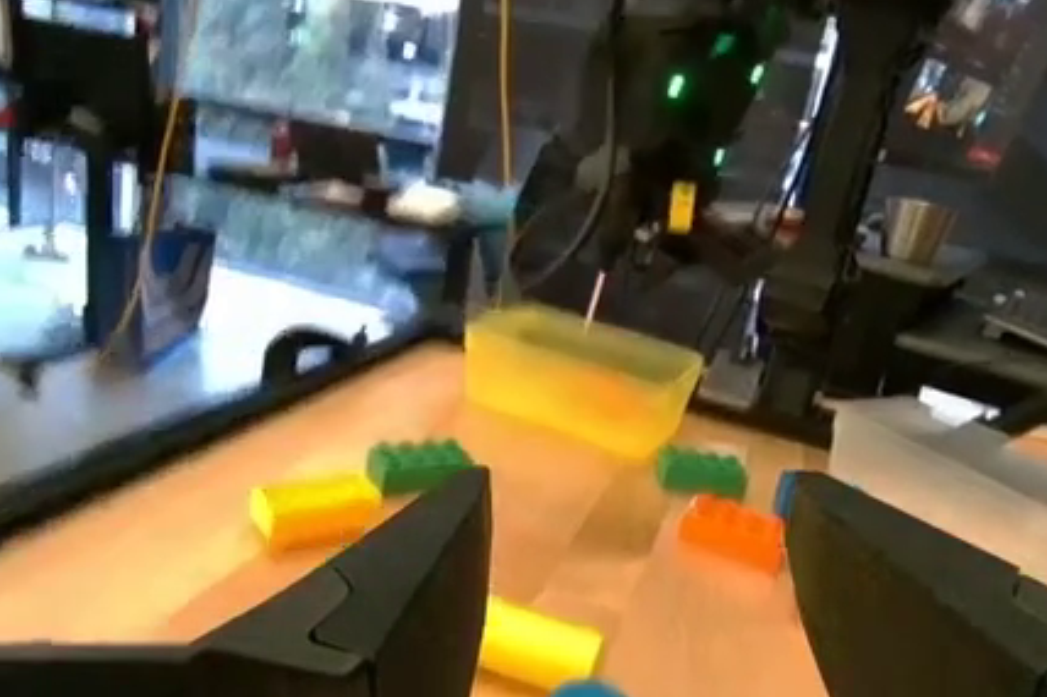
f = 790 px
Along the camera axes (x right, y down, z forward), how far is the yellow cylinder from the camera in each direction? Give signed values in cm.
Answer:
(-0.5, 12.2, 34.9)
